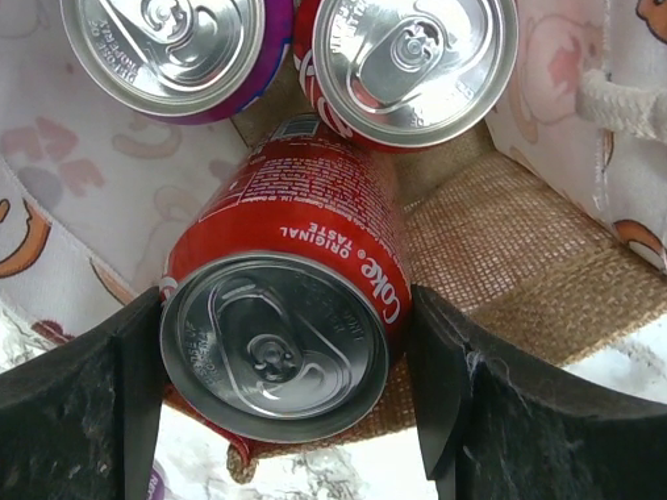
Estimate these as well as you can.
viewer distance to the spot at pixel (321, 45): 13 cm
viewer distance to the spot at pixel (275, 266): 11 cm
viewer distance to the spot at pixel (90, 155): 16 cm
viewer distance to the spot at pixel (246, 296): 11 cm
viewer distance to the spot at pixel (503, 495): 8 cm
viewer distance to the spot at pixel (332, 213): 12 cm
